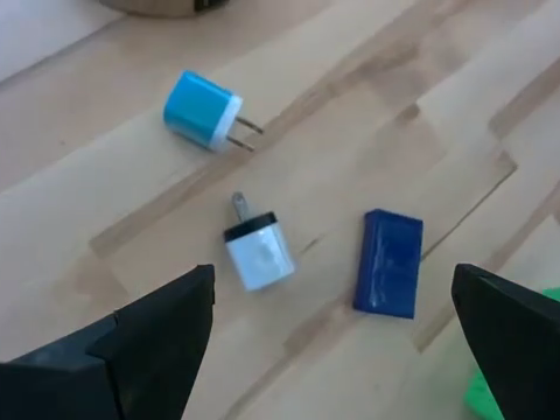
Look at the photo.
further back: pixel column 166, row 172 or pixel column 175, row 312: pixel column 166, row 172
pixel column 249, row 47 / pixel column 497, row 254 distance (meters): 0.222
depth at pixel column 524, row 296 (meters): 0.079
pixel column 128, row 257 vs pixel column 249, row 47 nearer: pixel column 128, row 257
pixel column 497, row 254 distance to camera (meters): 0.260
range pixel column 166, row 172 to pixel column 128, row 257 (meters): 0.050
